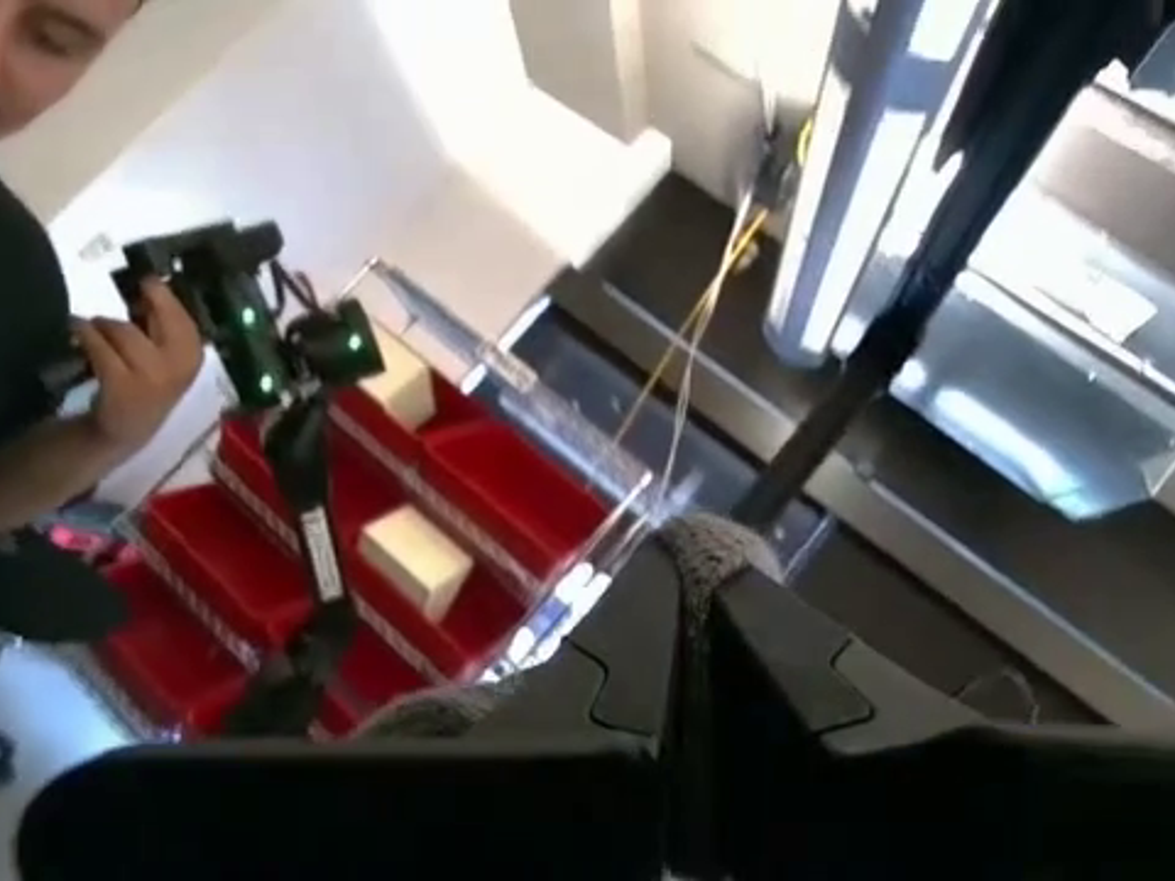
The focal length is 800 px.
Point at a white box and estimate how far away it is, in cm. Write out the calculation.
Pixel: (407, 549)
Endpoints: (378, 521), (456, 595)
Apparent span = sqrt((456 - 378)^2 + (595 - 521)^2) = 108 px
True span: about 35.9 cm
Depth = focal length * true span / apparent span = 800 * 35.9 / 108 = 265.9 cm
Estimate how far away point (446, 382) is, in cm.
306.0
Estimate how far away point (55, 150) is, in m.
2.644
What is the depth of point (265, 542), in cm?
270.4
